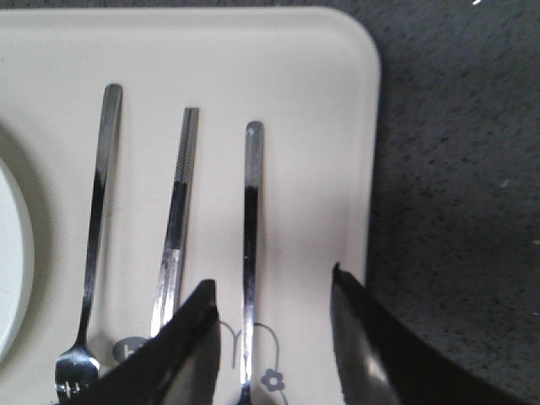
For a person standing where the camera is and facing the same way, which hand, right or left, is nearer to the fork handle at (110,122)?
Left
To measure how far the fork handle at (110,122) is from the gripper, holding the tape's zero end at the fork handle at (110,122), which way would the tape run as seen from the camera, right or left?
Right
